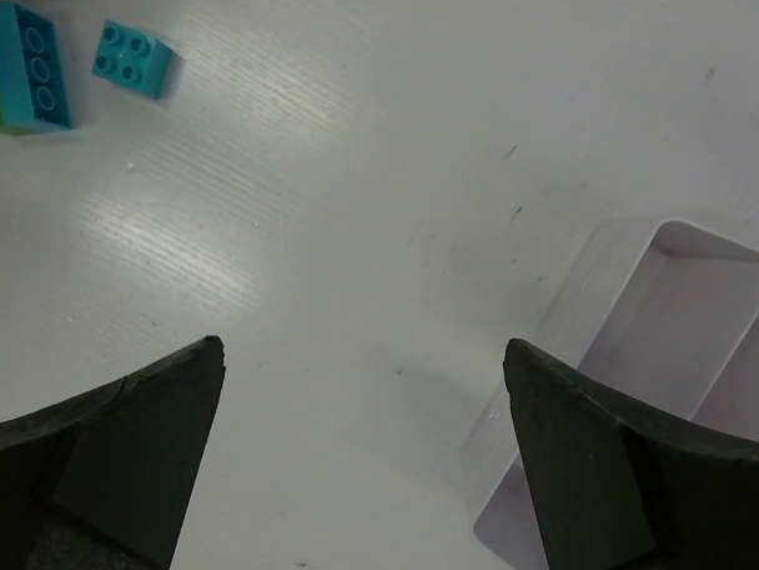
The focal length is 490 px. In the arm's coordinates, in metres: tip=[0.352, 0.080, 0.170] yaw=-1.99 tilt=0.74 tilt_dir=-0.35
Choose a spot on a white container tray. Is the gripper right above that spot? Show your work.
White container tray: pixel (659, 313)
Spot straight below the gripper: (388, 284)
Gap right in the picture ≈ 0.155 m
Gap up in the picture ≈ -0.012 m
Picture right, in the arm's axes = (cos(yaw), sin(yaw)) = (cos(-1.99), sin(-1.99)) = (-0.407, -0.913)
Picture up, in the arm's axes = (-sin(yaw), cos(yaw)) = (0.913, -0.407)
Move = gap right * picture right + gap up * picture up = 0.155 * (-0.407, -0.913) + (-0.012) * (0.913, -0.407) = (-0.074, -0.137) m
New position = tip + move = (0.352, 0.080) + (-0.074, -0.137) = (0.278, -0.057) m
Distance to move = sqrt((-0.074)^2 + (-0.137)^2) = 0.156 m
Lined up (within 0.02 m)? 0.156 >= 0.02, so no
